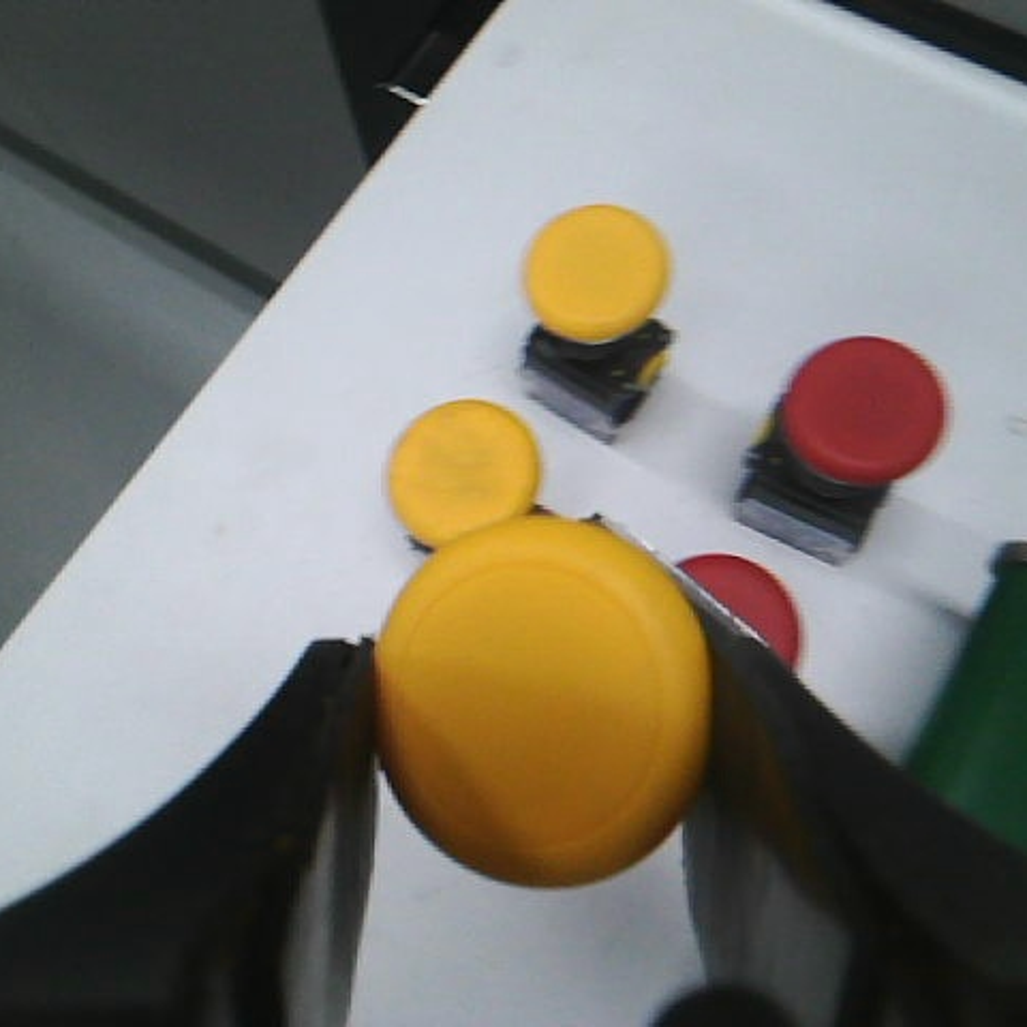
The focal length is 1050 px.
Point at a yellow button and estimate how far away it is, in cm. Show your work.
Location: (544, 698)
Opposite edges: (536, 517), (553, 888)
Size in pixels = sqrt((553 - 536)^2 + (888 - 517)^2) = 371 px
Real size: about 3.9 cm
Depth = focal length * real size / size in pixels = 1050 * 3.9 / 371 = 11.0 cm
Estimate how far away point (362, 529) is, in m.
0.33
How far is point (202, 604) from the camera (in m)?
0.32
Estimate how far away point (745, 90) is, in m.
0.37
